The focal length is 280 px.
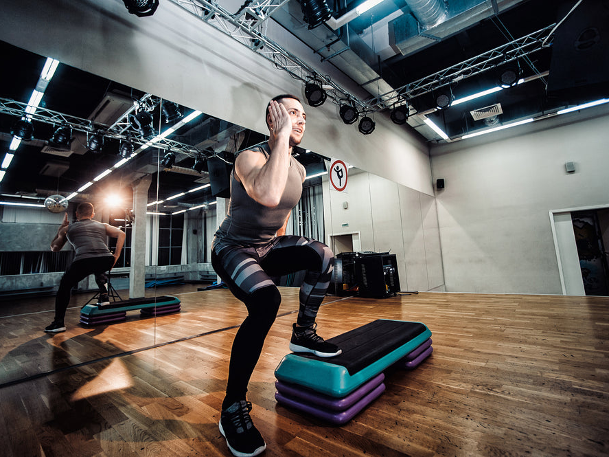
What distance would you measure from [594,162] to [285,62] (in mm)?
6279

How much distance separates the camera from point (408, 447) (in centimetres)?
103

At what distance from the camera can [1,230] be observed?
215 centimetres

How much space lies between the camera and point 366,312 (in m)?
3.95

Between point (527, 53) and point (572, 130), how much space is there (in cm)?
307

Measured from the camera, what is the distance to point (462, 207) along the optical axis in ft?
23.0

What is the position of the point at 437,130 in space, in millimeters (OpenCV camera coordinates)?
(3026, -2207, 6380)

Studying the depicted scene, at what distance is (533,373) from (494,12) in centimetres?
391

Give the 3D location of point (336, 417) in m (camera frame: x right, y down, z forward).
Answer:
(0.14, 0.80, 1.20)

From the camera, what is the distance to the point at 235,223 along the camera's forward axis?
1310 millimetres

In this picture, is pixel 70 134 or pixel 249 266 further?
pixel 70 134

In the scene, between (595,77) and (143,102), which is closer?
(143,102)

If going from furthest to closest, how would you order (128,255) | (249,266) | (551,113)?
(551,113) > (128,255) > (249,266)

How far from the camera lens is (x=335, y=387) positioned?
1209 millimetres

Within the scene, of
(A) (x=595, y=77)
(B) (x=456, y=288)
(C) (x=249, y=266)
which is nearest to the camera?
(C) (x=249, y=266)

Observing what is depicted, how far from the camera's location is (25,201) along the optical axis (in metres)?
2.27

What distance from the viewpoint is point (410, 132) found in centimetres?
695

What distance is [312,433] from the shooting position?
116 centimetres

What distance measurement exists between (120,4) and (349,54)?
2879 mm

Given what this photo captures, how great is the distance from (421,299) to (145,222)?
173 inches

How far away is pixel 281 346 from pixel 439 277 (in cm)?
582

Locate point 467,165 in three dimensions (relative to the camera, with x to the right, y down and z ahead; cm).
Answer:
(406, -156, 700)

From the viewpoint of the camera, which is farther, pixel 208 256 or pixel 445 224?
pixel 445 224
